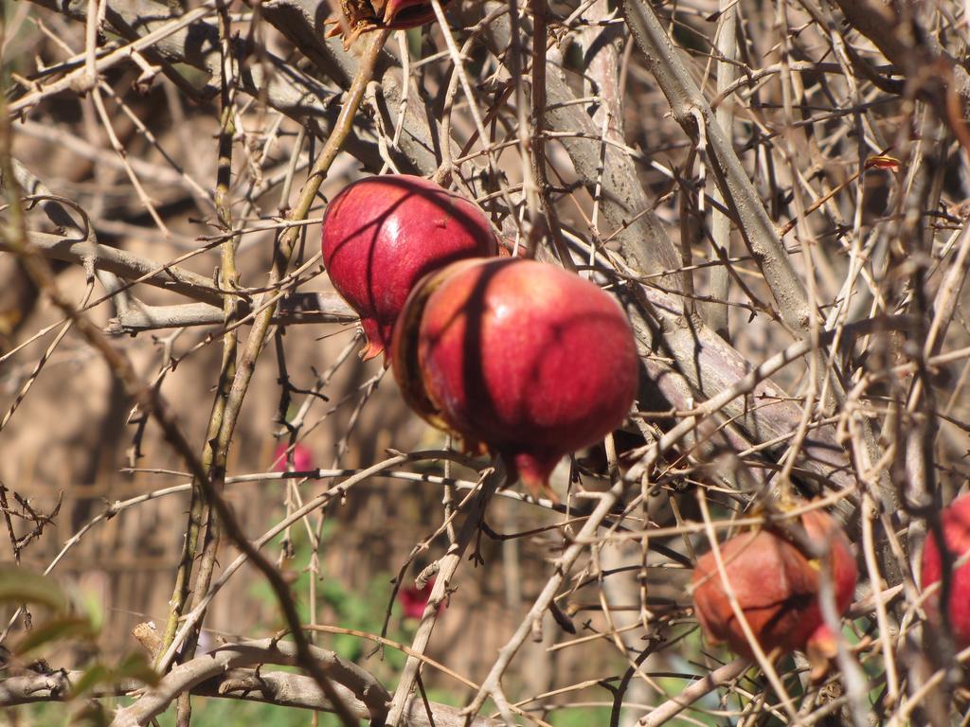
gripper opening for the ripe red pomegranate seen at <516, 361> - 8.1 centimetres
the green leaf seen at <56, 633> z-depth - 45.3 centimetres
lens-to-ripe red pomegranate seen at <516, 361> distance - 46.7 centimetres
